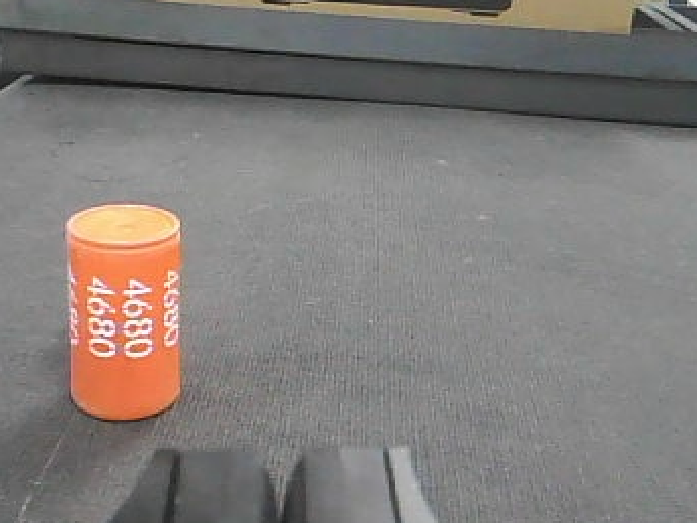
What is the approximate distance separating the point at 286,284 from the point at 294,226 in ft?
0.296

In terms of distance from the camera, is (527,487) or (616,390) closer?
(527,487)

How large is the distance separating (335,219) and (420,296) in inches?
4.57

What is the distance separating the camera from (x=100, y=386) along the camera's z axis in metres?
0.397

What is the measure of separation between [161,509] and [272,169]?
0.639 metres

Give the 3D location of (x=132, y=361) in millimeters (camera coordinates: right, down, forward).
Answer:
(-85, 40, 394)

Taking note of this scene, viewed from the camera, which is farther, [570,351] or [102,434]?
[570,351]

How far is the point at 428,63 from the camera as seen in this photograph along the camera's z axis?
0.897 m

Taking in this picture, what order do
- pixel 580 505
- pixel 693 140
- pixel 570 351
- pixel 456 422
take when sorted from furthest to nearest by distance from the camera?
pixel 693 140 > pixel 570 351 > pixel 456 422 > pixel 580 505

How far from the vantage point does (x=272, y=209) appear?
0.650 meters

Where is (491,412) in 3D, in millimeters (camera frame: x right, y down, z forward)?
(61, 64, 440)

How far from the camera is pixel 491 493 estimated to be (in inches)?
15.16

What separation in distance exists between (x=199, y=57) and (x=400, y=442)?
58.0 cm

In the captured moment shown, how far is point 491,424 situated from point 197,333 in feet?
0.477

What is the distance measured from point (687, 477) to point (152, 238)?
0.227m

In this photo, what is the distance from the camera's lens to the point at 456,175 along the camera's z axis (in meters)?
0.741

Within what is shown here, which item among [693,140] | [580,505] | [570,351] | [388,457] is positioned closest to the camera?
[388,457]

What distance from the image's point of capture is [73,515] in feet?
1.146

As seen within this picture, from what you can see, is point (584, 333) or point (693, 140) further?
point (693, 140)

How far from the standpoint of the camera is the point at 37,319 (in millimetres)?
484

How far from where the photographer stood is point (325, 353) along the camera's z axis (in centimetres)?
47.3

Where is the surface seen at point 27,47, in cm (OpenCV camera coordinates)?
(-29.8, -19.9, 91.1)

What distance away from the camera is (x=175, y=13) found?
88.7 centimetres
